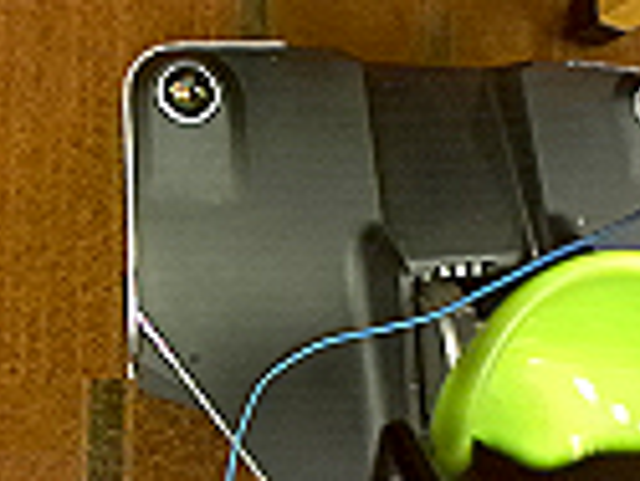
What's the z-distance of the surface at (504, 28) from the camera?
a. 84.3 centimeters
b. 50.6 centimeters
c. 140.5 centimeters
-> a.
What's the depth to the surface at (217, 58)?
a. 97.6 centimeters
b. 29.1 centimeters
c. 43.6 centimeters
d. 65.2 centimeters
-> c.
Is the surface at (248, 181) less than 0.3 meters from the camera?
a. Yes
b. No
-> b.
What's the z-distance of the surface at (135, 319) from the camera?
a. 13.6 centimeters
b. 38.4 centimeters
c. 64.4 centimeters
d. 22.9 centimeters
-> b.
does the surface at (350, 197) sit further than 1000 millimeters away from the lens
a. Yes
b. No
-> b.
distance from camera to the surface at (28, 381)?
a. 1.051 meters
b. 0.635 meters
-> b.
